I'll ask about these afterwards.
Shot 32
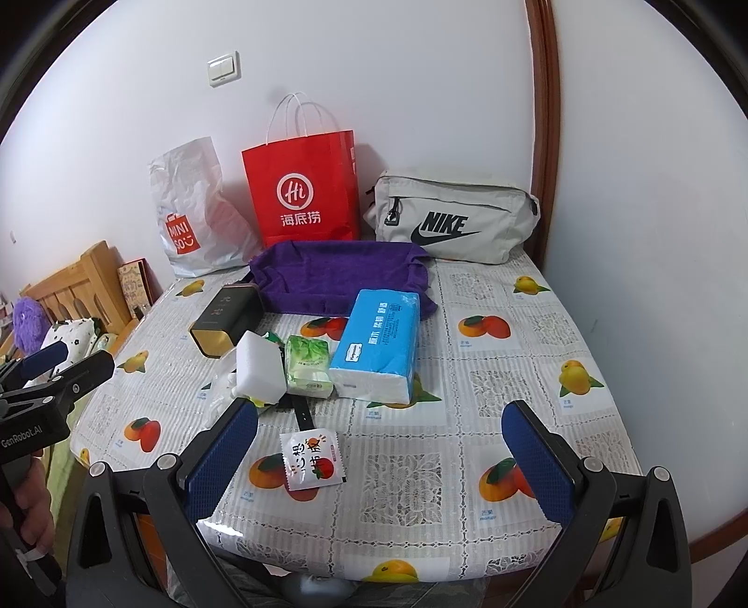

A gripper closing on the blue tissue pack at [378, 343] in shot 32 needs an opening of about 3.5 inches.
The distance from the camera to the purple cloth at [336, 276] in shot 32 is 22.0 inches.
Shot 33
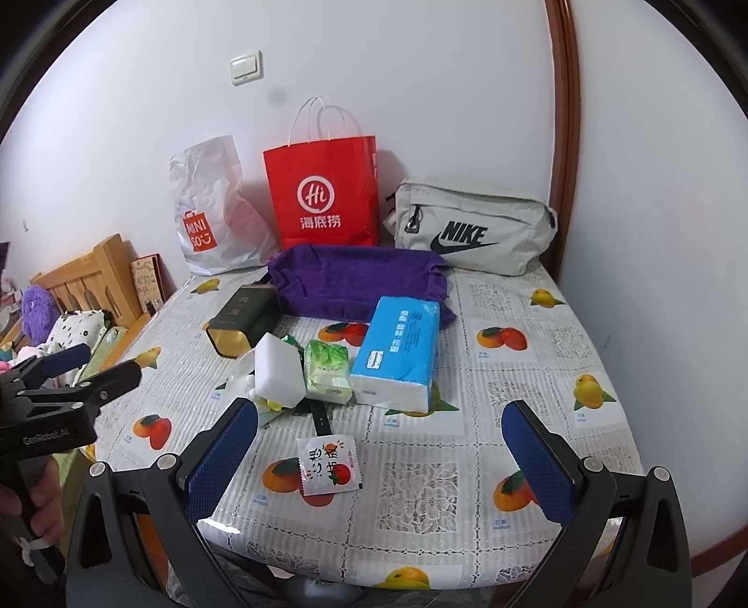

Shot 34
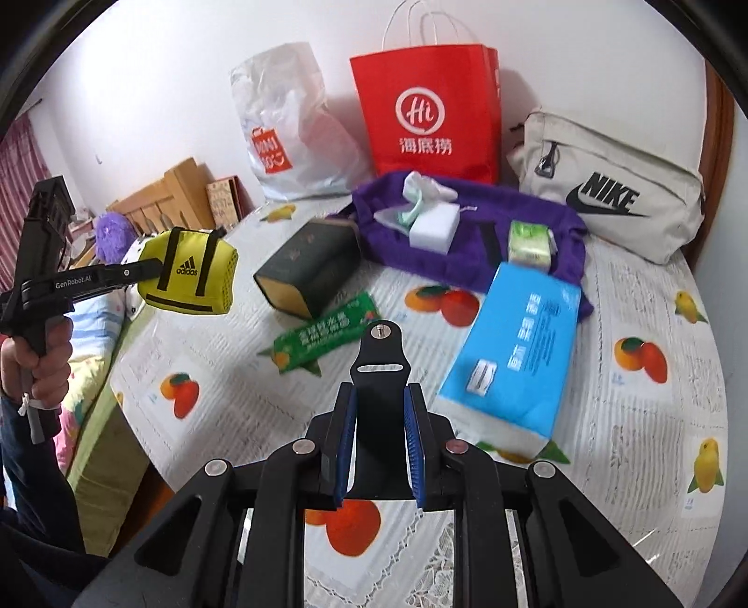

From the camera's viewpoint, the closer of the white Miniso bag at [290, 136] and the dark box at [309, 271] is the dark box.
